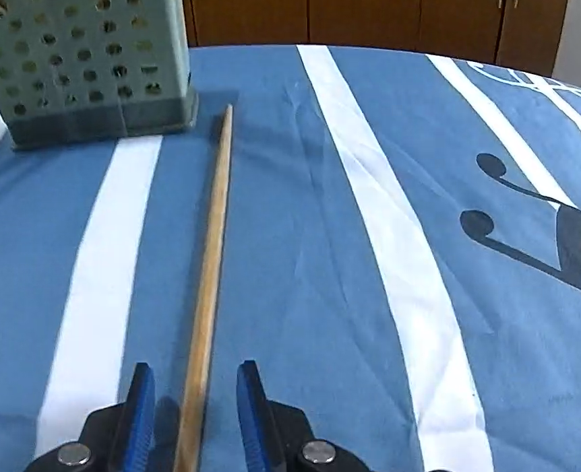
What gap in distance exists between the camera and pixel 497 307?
16.2 cm

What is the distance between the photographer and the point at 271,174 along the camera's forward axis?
21.3cm

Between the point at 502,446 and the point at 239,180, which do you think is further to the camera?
the point at 239,180

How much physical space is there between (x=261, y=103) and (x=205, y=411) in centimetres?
20.7

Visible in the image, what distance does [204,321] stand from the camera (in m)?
0.143

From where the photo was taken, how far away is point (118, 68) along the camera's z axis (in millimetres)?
208

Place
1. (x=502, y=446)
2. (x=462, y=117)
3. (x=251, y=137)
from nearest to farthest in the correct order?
(x=502, y=446) → (x=251, y=137) → (x=462, y=117)

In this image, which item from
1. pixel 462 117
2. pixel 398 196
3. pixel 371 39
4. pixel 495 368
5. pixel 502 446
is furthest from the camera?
pixel 371 39

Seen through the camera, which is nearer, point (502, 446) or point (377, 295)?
point (502, 446)

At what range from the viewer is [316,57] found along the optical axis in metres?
0.336

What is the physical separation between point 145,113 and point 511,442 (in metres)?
0.246

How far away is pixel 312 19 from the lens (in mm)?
1253

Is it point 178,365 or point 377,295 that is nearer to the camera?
point 178,365

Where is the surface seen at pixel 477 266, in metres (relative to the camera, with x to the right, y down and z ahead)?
(0.087, 0.012, 0.177)

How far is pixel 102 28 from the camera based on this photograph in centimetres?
18.5

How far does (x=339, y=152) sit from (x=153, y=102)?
0.364 ft

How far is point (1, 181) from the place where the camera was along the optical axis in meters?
0.207

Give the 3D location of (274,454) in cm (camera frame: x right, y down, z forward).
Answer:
(-0.2, 4.4, 7.7)

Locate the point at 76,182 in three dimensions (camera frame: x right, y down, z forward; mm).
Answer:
(-116, -32, 206)

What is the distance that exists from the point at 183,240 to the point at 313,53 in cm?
24.2

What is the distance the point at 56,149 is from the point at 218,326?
0.171 m

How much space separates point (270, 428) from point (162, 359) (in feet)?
0.214

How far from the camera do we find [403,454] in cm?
11.8
